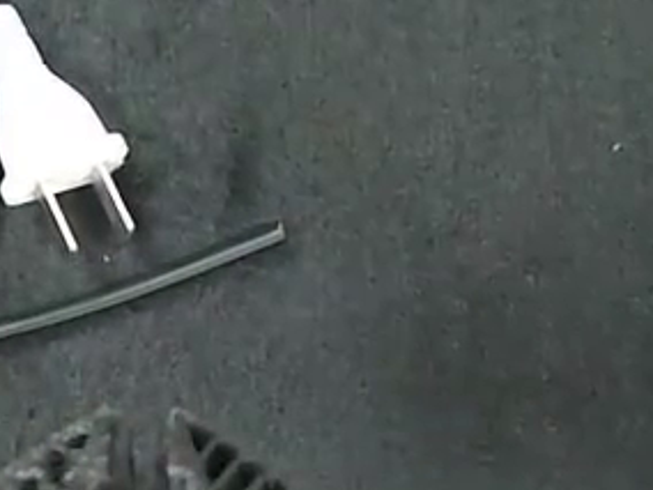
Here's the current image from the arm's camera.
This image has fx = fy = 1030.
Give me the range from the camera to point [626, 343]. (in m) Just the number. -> 0.215
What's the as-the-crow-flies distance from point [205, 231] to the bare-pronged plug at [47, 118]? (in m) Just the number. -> 0.038
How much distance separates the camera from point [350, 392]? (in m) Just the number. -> 0.207
